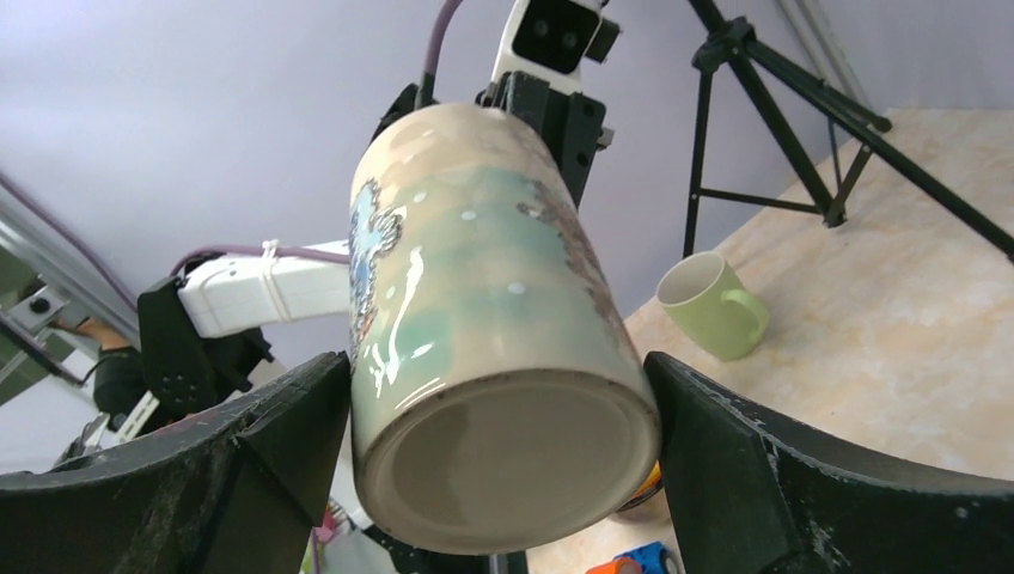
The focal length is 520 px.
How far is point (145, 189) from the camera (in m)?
0.725
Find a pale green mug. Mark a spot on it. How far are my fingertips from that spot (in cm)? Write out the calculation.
Where the fingertips would meet: pixel (493, 362), depth ≈ 14.9 cm
Pale green mug: pixel (712, 305), depth ≈ 51.6 cm
Ahead = object depth − fingertip depth = 51.6 − 14.9 = 36.7 cm
Right of the fingertips ≈ 20.9 cm
Down from the fingertips ≈ -0.5 cm
Total distance = √(ahead² + right² + down²) = √(36.7² + 20.9² + (-0.5)²) = 42.2 cm
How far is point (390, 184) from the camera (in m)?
0.164
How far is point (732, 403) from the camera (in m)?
0.100
